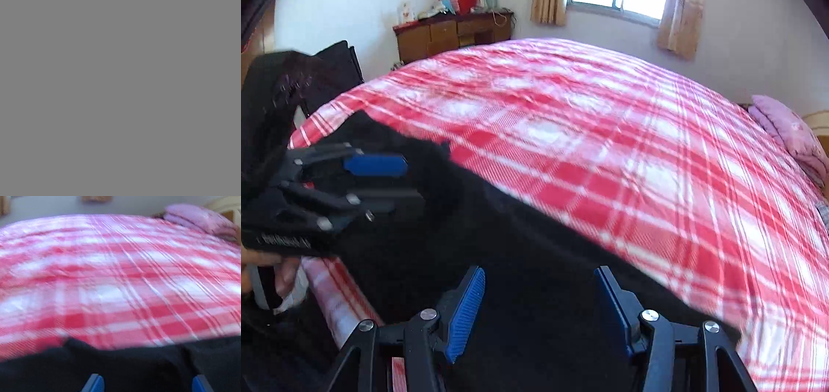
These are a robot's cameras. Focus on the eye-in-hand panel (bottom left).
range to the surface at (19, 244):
542 millimeters
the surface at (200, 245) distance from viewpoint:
728 millimeters
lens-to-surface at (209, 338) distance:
197 millimeters
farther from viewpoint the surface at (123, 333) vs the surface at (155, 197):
The surface at (155, 197)
